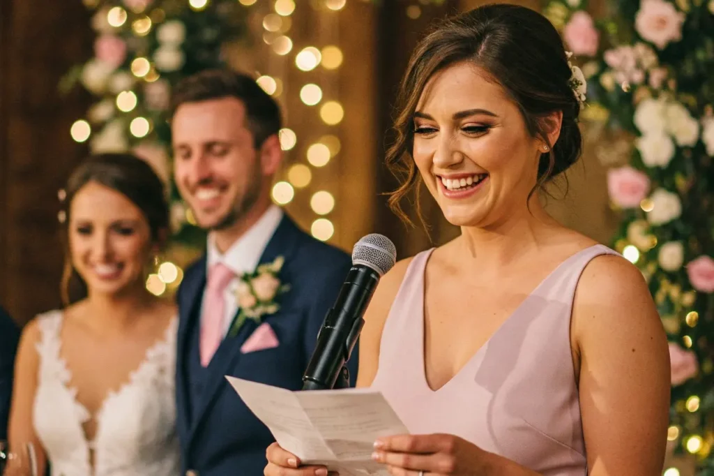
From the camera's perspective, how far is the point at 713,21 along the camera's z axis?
3121mm

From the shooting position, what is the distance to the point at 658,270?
10.5ft

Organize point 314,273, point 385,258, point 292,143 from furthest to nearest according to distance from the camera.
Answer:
1. point 292,143
2. point 314,273
3. point 385,258

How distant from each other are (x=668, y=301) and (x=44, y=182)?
10.5ft

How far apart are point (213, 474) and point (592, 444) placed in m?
1.38

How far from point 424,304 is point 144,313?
1.49m

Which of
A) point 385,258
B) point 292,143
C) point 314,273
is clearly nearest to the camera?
point 385,258

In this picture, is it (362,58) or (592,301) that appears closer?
(592,301)

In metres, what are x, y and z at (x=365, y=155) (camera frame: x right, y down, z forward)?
(0.04, -0.43, 5.07)

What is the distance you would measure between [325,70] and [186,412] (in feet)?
8.84

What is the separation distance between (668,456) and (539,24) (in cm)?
227

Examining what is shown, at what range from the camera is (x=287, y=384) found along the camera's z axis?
2670 mm

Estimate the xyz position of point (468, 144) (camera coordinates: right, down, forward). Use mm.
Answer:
(201, -170, 1729)

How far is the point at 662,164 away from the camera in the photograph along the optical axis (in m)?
3.12

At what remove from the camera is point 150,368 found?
3074 millimetres

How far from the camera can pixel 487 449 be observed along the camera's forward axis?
1.74 meters

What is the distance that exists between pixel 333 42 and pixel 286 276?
252 centimetres

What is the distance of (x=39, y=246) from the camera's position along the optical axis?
4.93 meters

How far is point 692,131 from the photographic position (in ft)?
10.2

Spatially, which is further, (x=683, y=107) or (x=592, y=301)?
(x=683, y=107)

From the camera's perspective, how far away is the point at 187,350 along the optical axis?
2.96 m

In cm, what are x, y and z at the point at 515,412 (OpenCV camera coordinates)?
(29, 32, 174)

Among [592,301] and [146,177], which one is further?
[146,177]
